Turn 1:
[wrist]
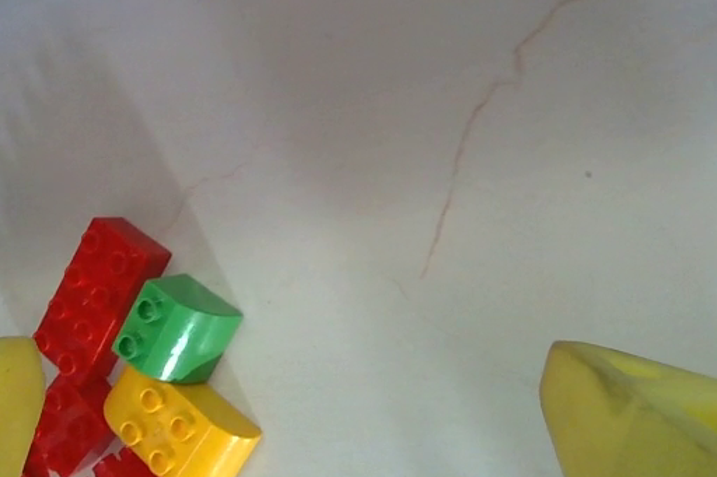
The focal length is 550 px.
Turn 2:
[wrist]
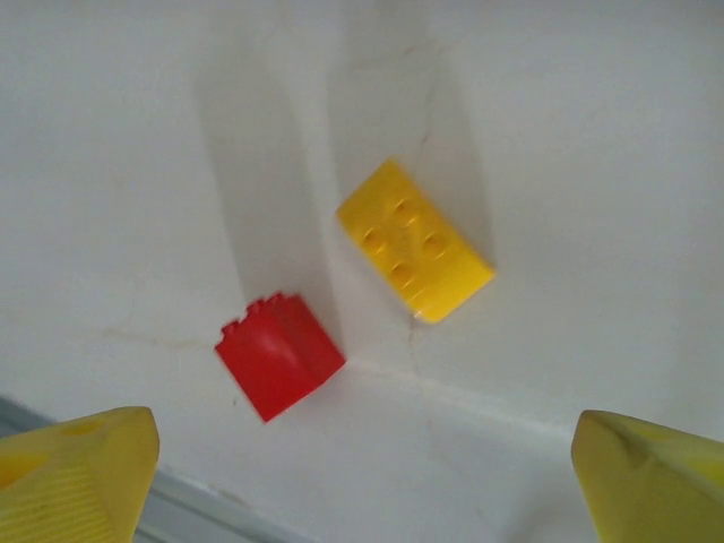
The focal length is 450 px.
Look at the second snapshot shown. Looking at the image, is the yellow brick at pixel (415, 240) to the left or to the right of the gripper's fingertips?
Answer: right
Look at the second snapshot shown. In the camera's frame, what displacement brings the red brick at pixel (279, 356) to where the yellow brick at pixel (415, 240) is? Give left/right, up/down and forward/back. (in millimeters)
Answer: 52 mm right, 45 mm up and 14 mm back
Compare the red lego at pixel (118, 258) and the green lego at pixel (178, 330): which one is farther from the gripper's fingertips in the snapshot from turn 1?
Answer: the red lego
